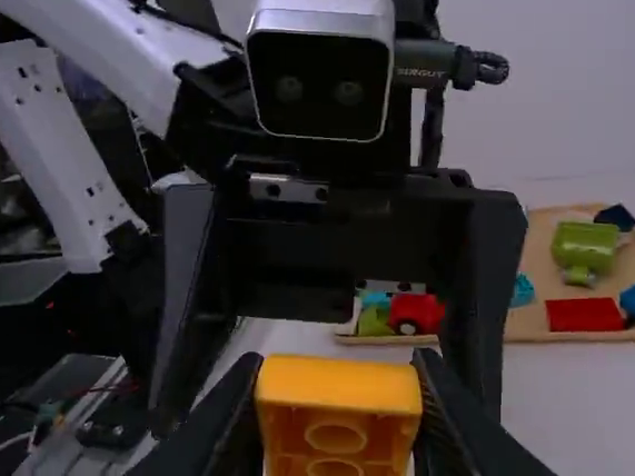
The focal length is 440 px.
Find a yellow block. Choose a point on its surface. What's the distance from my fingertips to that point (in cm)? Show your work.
Where the fingertips would meet: at (342, 374), depth ≈ 9.5 cm
Yellow block: at (336, 417), depth ≈ 7.8 cm
Ahead = object depth - fingertip depth = 7.8 - 9.5 = -1.7 cm
Right of the fingertips ≈ -0.1 cm
Down from the fingertips ≈ 0.2 cm
Distance = sqrt(ahead^2 + right^2 + down^2) = sqrt((-1.7)^2 + (-0.1)^2 + 0.2^2) = 1.7 cm
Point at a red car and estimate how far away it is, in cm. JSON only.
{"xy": [416, 314], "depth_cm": 47.9}
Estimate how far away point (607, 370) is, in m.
0.396
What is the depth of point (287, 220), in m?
0.175
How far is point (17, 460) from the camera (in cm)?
41.8
